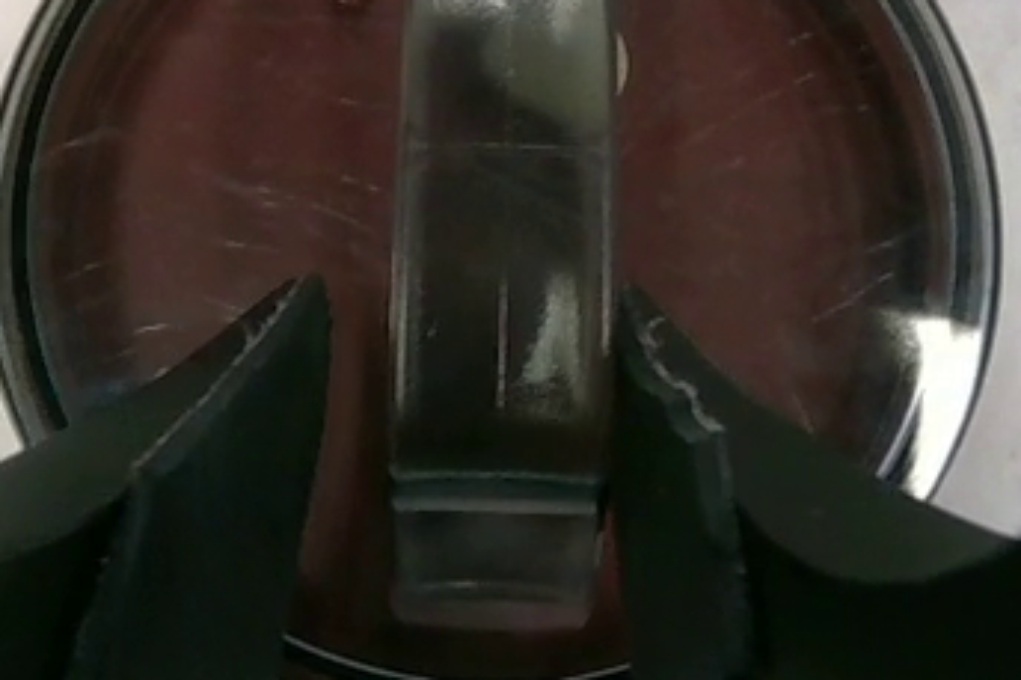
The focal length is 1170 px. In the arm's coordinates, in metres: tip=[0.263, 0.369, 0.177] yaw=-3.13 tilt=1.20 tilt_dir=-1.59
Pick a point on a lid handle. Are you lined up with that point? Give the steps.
Lid handle: at (500, 43)
Spot straight below the gripper: (462, 310)
Offset right in the image: about 0.002 m
Offset up in the image: about 0.024 m
Image right, in the arm's axes = (cos(yaw), sin(yaw)) = (cos(-3.13), sin(-3.13)) = (-1.000, -0.012)
Image up, in the arm's axes = (-sin(yaw), cos(yaw)) = (0.012, -1.000)
Move = offset right * image right + offset up * image up = 0.002 * (-1.000, -0.012) + 0.024 * (0.012, -1.000) = (-0.002, -0.024) m
Target = tip + move = (0.263, 0.369) + (-0.002, -0.024) = (0.261, 0.345) m
Length of the move = sqrt((-0.002)^2 + (-0.024)^2) = 0.024 m
Lined up (within 0.02 m)? 0.024 >= 0.02, so no
